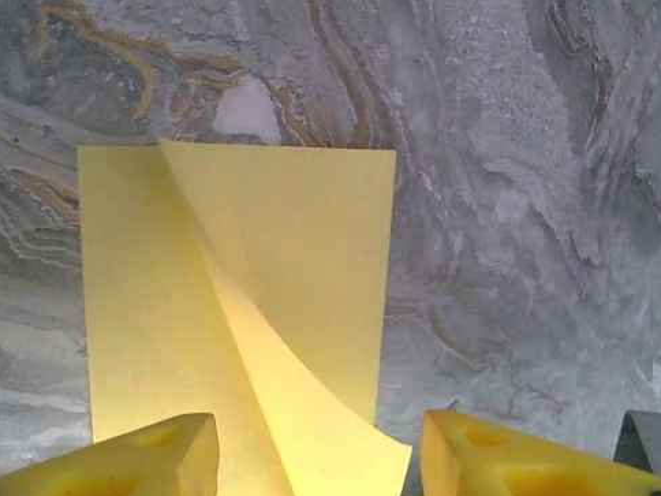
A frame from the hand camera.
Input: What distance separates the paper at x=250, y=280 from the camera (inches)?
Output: Estimated at 6.1 inches.
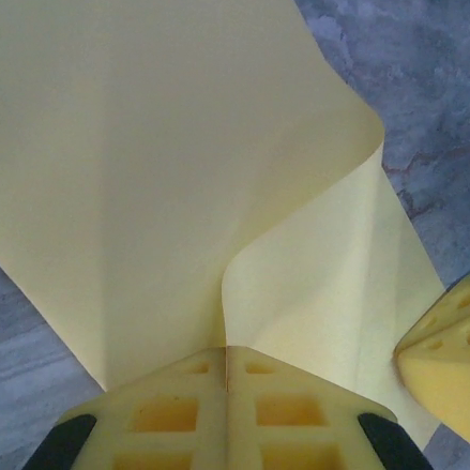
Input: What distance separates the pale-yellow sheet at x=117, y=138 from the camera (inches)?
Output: Estimated at 3.6 inches.
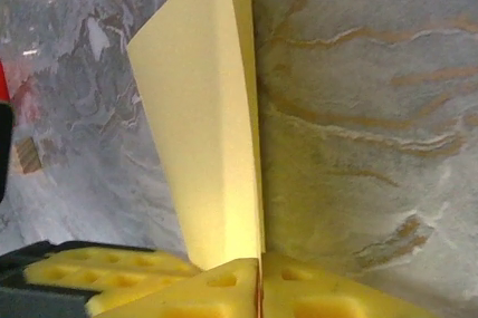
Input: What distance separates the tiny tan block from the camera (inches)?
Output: Estimated at 14.1 inches.
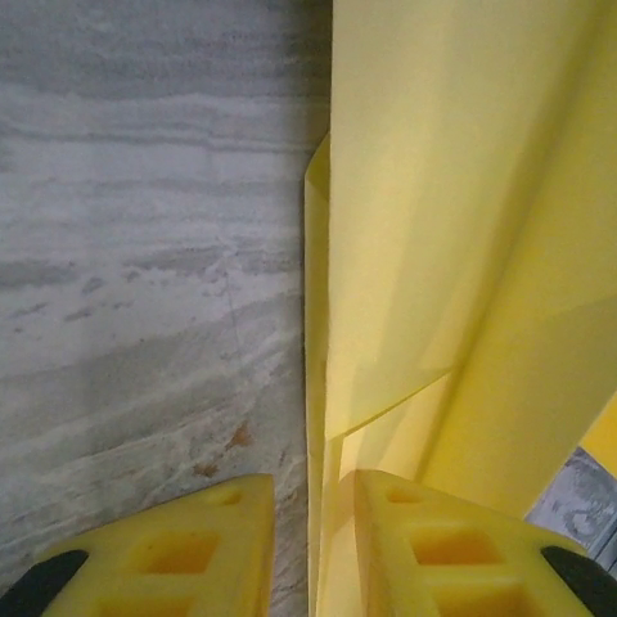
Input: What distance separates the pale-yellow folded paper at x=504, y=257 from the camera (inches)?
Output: Estimated at 4.2 inches.
